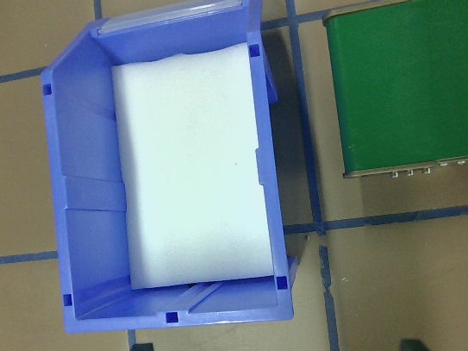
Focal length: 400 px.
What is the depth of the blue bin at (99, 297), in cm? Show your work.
Physical size ≈ 20.0 cm
Edges: (51, 178), (273, 156)
Size in the image = √((273 − 51)² + (178 − 156)²) = 223 px
Distance = focal length × physical size / size in the image = 400 × 20.0 / 223 = 35.9 cm
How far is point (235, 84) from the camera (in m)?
0.437
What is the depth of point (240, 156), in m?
0.436
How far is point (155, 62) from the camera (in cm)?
45.4
